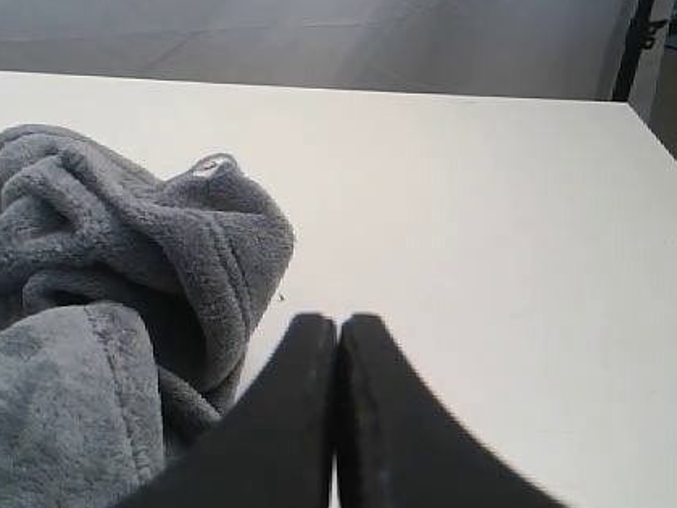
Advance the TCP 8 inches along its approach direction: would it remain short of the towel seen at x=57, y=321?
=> No.
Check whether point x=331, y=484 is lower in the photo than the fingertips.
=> Yes.
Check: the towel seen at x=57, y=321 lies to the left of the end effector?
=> Yes.
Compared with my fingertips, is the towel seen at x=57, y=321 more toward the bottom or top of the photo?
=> Top.
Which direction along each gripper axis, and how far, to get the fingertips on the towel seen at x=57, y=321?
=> 3.1 inches to the left, 1.7 inches down and 4.0 inches forward.
